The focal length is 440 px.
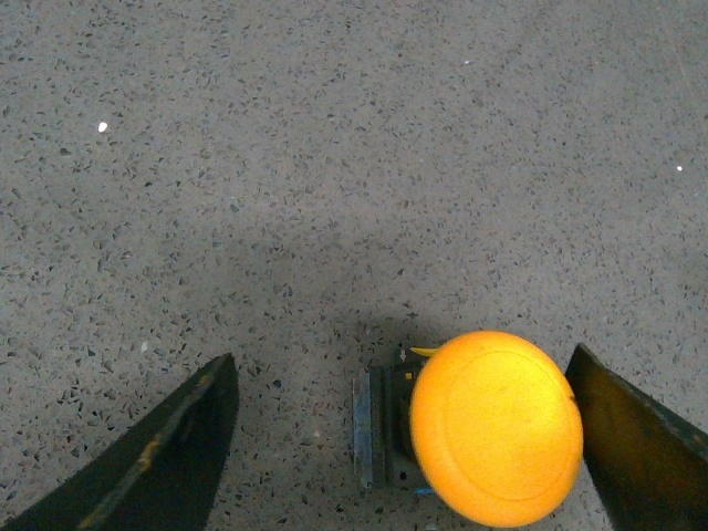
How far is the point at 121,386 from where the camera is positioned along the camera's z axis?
0.465ft

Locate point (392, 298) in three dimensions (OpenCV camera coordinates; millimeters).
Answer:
(15, 10, 178)

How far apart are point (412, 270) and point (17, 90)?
6.70 inches

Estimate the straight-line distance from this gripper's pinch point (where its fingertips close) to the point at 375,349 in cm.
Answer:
6.7

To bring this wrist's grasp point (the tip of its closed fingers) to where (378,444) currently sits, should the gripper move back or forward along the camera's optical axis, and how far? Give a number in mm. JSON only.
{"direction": "forward", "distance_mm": 19}

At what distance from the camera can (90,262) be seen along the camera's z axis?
153mm

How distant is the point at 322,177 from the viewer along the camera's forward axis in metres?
0.191

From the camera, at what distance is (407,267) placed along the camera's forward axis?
185 mm

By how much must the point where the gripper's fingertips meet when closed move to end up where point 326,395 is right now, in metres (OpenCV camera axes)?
(-0.020, 0.026, 0.056)

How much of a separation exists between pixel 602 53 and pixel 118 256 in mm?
299

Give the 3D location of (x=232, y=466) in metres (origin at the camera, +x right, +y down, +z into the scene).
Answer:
(-0.039, 0.063, 0.142)

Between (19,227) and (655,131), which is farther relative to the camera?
(655,131)

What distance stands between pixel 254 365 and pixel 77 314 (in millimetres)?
61

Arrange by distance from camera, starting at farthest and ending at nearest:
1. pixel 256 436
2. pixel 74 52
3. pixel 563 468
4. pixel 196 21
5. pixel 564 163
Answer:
pixel 564 163
pixel 196 21
pixel 74 52
pixel 256 436
pixel 563 468

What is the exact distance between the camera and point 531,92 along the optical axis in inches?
9.62

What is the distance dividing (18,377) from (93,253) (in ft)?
0.149

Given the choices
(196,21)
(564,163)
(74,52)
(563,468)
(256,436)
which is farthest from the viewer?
(564,163)

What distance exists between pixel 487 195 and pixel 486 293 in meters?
0.050

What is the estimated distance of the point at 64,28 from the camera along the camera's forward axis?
0.607ft

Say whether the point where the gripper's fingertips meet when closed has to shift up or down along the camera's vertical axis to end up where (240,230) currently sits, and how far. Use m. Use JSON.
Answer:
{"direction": "up", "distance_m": 0.035}

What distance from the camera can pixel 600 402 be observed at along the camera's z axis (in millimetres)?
88

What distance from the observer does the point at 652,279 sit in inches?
8.45

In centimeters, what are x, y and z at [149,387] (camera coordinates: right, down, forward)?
(-6.7, 3.8, 14.4)

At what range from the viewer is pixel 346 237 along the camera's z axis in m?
0.183

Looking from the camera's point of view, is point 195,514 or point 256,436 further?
point 256,436

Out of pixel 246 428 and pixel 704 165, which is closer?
pixel 246 428

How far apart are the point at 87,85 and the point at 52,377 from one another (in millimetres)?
117
